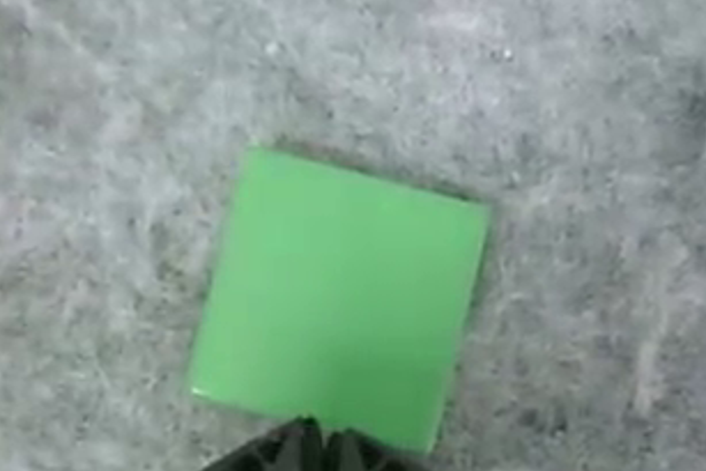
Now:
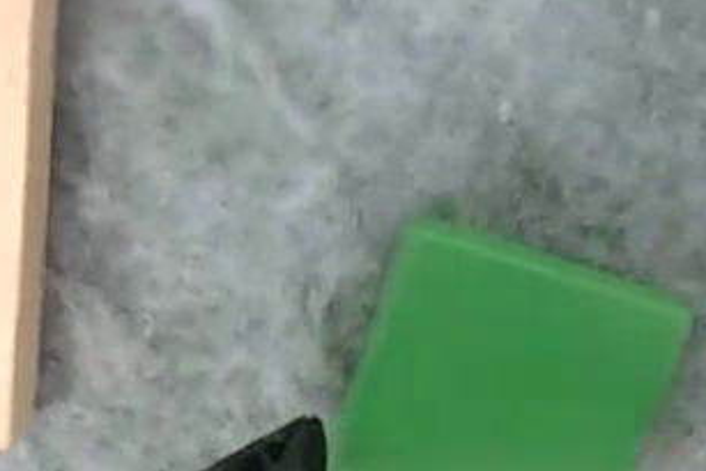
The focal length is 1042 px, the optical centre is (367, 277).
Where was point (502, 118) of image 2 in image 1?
[271, 58]
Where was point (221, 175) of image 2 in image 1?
[44, 135]
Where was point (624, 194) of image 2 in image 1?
[384, 107]
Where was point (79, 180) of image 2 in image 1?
out of view
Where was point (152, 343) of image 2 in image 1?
out of view
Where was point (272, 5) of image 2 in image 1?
out of view
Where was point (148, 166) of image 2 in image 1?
out of view
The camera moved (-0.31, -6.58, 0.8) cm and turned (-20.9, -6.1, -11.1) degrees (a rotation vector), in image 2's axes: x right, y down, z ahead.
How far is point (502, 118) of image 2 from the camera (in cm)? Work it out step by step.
In image 1: (271, 58)
Lens distortion: small
Corrected for the turn = (271, 58) rotated by (20.9, 6.1, 11.1) degrees = (468, -397)
Shift in y = -397 − 118 = -515 px
Pixels from centre = -397 − 277 = -674 px
Depth = (focal length × move down − pixels from centre × move ahead) / shift = (1042 × (-6.58) − (-674) × 0.8) / (-515) = (-6856.36 − (-539.2)) / (-515) = -6317.16 / (-515) = 12.3 cm
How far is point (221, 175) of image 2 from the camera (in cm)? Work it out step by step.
In image 1: (44, 135)
Lens distortion: small
Corrected for the turn = (44, 135) rotated by (20.9, 6.1, 11.1) degrees = (203, -339)
Shift in y = -339 − 175 = -514 px
Pixels from centre = -339 − 277 = -616 px
Depth = (focal length × move down − pixels from centre × move ahead) / shift = (1042 × (-6.58) − (-616) × 0.8) / (-514) = (-6856.36 − (-492.8)) / (-514) = -6363.56 / (-514) = 12.4 cm
